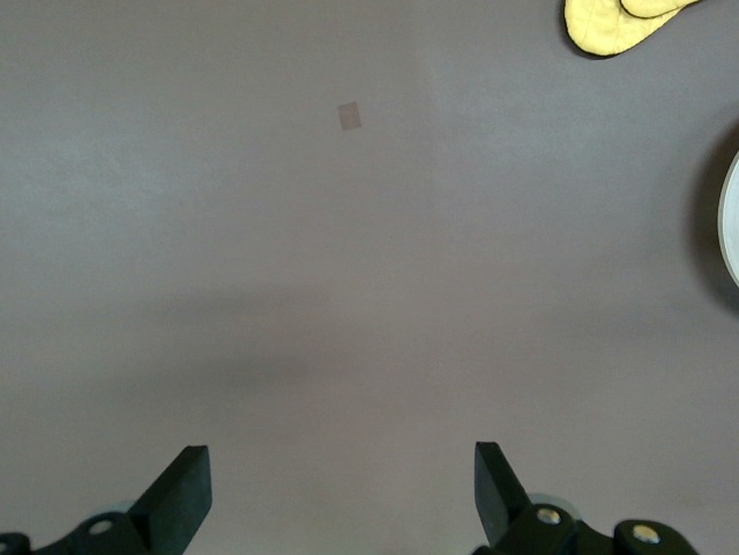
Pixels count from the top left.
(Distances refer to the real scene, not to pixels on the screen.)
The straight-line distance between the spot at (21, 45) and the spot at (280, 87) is 12 inches.
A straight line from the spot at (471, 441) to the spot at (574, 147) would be 16 inches long.
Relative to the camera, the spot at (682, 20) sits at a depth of 20 inches.
